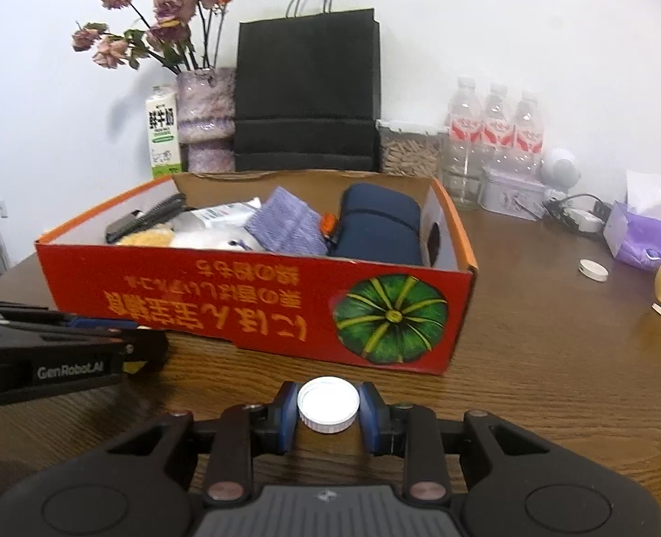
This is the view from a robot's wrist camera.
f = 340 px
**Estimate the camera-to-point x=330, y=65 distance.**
49.9 cm

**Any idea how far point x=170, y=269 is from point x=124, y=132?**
81.8 cm

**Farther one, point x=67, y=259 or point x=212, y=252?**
point x=67, y=259

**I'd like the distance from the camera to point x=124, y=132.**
75.2 cm

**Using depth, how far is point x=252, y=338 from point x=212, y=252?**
6.0 cm

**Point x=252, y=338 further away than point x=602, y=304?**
no

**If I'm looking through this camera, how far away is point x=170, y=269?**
18.7 cm

